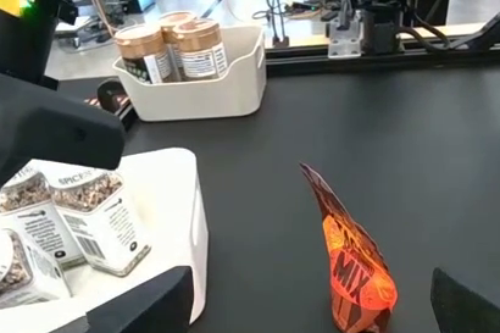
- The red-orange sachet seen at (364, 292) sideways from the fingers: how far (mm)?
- Right by 44 mm.
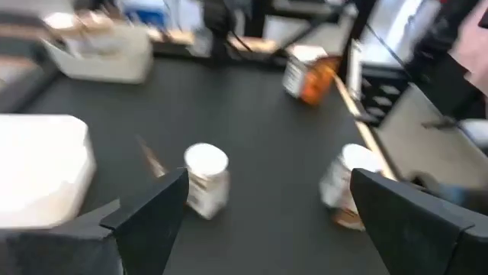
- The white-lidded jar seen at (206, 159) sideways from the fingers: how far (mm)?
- Left by 60 mm.
